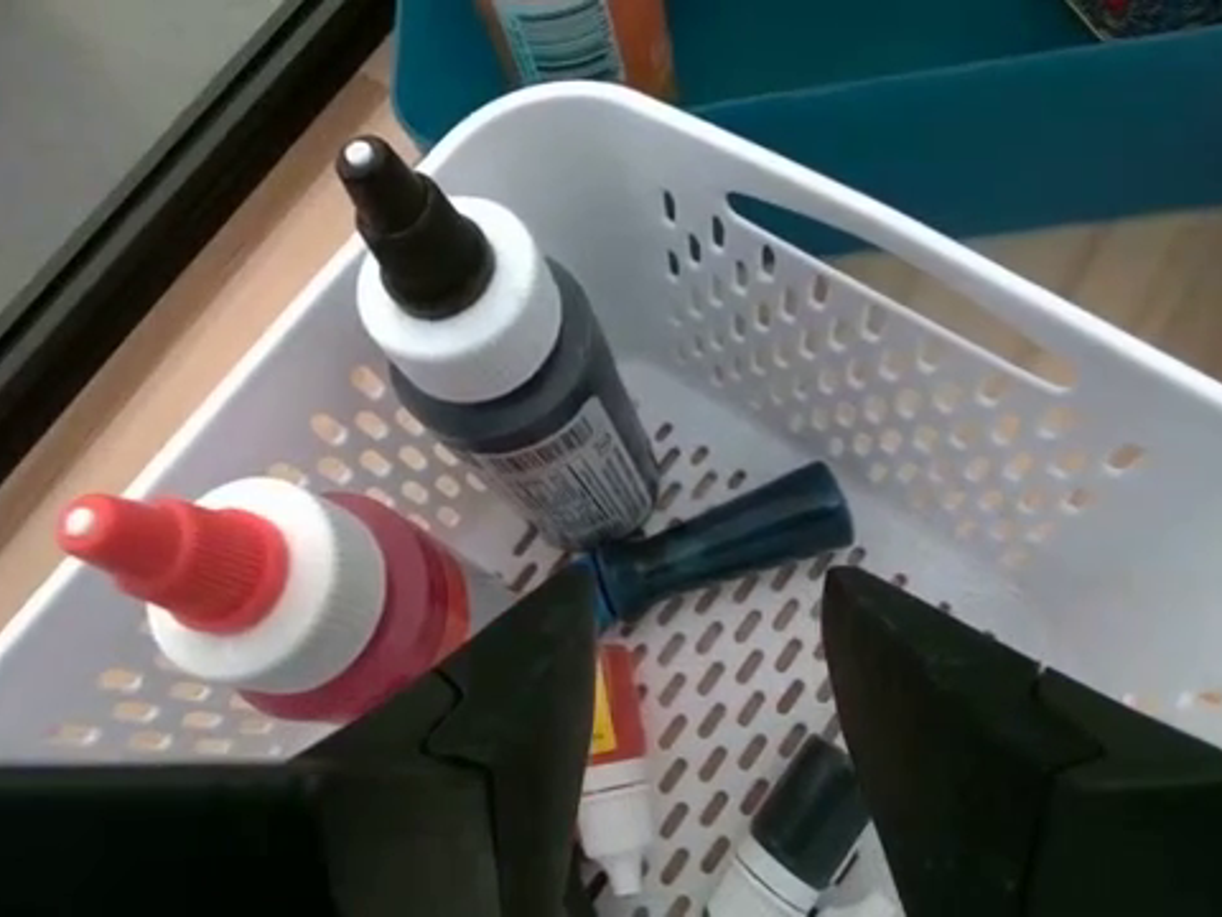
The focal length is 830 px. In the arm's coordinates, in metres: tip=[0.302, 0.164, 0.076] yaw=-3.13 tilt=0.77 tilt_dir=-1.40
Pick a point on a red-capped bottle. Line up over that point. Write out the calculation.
Red-capped bottle: at (309, 597)
Spot straight below the gripper: (746, 696)
Error right in the picture ≈ -0.050 m
Error up in the picture ≈ 0.000 m
Picture right, in the arm's axes = (cos(yaw), sin(yaw)) = (cos(-3.13), sin(-3.13)) = (-1.000, -0.012)
Picture up, in the arm's axes = (-sin(yaw), cos(yaw)) = (0.012, -1.000)
Move = error right × picture right + error up × picture up = -0.050 × (-1.000, -0.012) + 0.000 × (0.012, -1.000) = (0.050, 0.001) m
Target = tip + move = (0.302, 0.164) + (0.050, 0.001) = (0.352, 0.165) m
Length of the move = √(0.050² + 0.001²) = 0.050 m
Lined up before the move (within 0.02 m)? 0.050 ≥ 0.02, so no
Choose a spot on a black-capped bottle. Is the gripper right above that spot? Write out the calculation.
Black-capped bottle: at (477, 317)
Spot straight below the gripper: (746, 696)
Error right in the picture ≈ -0.031 m
Error up in the picture ≈ 0.038 m
Picture right, in the arm's axes = (cos(yaw), sin(yaw)) = (cos(-3.13), sin(-3.13)) = (-1.000, -0.012)
Picture up, in the arm's axes = (-sin(yaw), cos(yaw)) = (0.012, -1.000)
Move = error right × picture right + error up × picture up = -0.031 × (-1.000, -0.012) + 0.038 × (0.012, -1.000) = (0.031, -0.038) m
Target = tip + move = (0.302, 0.164) + (0.031, -0.038) = (0.333, 0.126) m
Length of the move = √(0.031² + (-0.038)²) = 0.049 m
Lined up (within 0.02 m)? 0.049 ≥ 0.02, so no
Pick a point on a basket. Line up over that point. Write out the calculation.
Basket: at (1111, 510)
Spot straight below the gripper: (746, 696)
Error right in the picture ≈ 0.064 m
Error up in the picture ≈ 0.021 m
Picture right, in the arm's axes = (cos(yaw), sin(yaw)) = (cos(-3.13), sin(-3.13)) = (-1.000, -0.012)
Picture up, in the arm's axes = (-sin(yaw), cos(yaw)) = (0.012, -1.000)
Move = error right × picture right + error up × picture up = 0.064 × (-1.000, -0.012) + 0.021 × (0.012, -1.000) = (-0.064, -0.022) m
Target = tip + move = (0.302, 0.164) + (-0.064, -0.022) = (0.238, 0.142) m
Length of the move = √((-0.064)² + (-0.022)²) = 0.068 m
Lined up before the move (within 0.02 m)? 0.068 ≥ 0.02, so no
